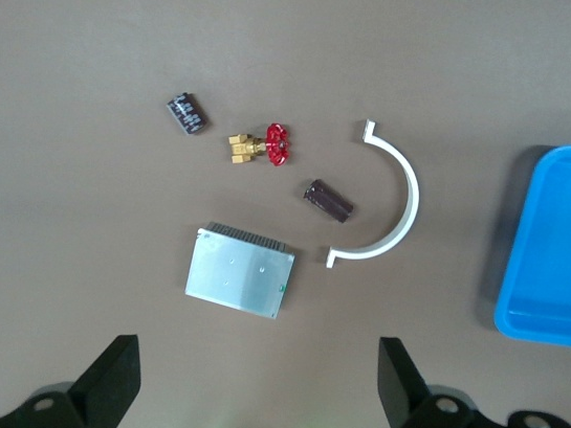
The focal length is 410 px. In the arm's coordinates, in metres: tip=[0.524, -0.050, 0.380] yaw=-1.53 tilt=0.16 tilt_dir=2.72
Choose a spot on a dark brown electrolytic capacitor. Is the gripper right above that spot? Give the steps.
Dark brown electrolytic capacitor: at (328, 200)
Where the gripper would land: (297, 184)
Offset right in the picture ≈ 0.040 m
Offset up in the picture ≈ -0.018 m
Picture right, in the arm's axes = (cos(yaw), sin(yaw)) = (cos(-1.53), sin(-1.53)) = (0.041, -0.999)
Picture up, in the arm's axes = (-sin(yaw), cos(yaw)) = (0.999, 0.041)
Move = offset right × picture right + offset up × picture up = 0.040 × (0.041, -0.999) + (-0.018) × (0.999, 0.041) = (-0.016, -0.041) m
New position = tip + move = (0.524, -0.050) + (-0.016, -0.041) = (0.508, -0.091) m
Length of the move = √((-0.016)² + (-0.041)²) = 0.044 m
Lined up (within 0.02 m)? 0.044 ≥ 0.02, so no
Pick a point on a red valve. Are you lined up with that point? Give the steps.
Red valve: at (277, 142)
Where the gripper would land: (297, 184)
Offset right in the picture ≈ -0.023 m
Offset up in the picture ≈ 0.059 m
Picture right, in the arm's axes = (cos(yaw), sin(yaw)) = (cos(-1.53), sin(-1.53)) = (0.041, -0.999)
Picture up, in the arm's axes = (-sin(yaw), cos(yaw)) = (0.999, 0.041)
Move = offset right × picture right + offset up × picture up = -0.023 × (0.041, -0.999) + 0.059 × (0.999, 0.041) = (0.058, 0.025) m
New position = tip + move = (0.524, -0.050) + (0.058, 0.025) = (0.582, -0.025) m
Length of the move = √(0.058² + 0.025²) = 0.063 m
Lined up (within 0.02 m)? 0.063 ≥ 0.02, so no
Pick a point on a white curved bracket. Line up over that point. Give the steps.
White curved bracket: at (398, 232)
Where the gripper would land: (297, 184)
Offset right in the picture ≈ 0.131 m
Offset up in the picture ≈ -0.059 m
Picture right, in the arm's axes = (cos(yaw), sin(yaw)) = (cos(-1.53), sin(-1.53)) = (0.041, -0.999)
Picture up, in the arm's axes = (-sin(yaw), cos(yaw)) = (0.999, 0.041)
Move = offset right × picture right + offset up × picture up = 0.131 × (0.041, -0.999) + (-0.059) × (0.999, 0.041) = (-0.054, -0.133) m
New position = tip + move = (0.524, -0.050) + (-0.054, -0.133) = (0.470, -0.183) m
Length of the move = √((-0.054)² + (-0.133)²) = 0.144 m
Lined up already (within 0.02 m)? 0.144 ≥ 0.02, so no
